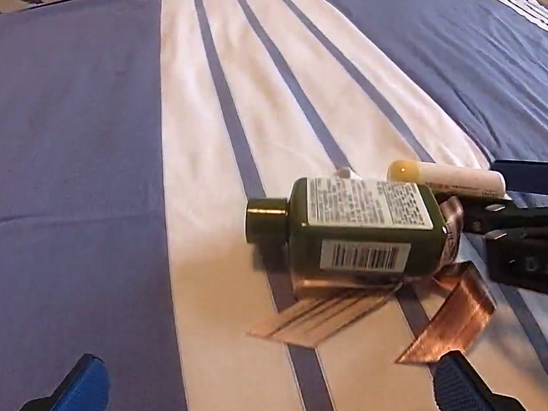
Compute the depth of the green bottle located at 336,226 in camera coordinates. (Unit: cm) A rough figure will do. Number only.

15

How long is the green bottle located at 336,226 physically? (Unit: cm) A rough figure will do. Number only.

8

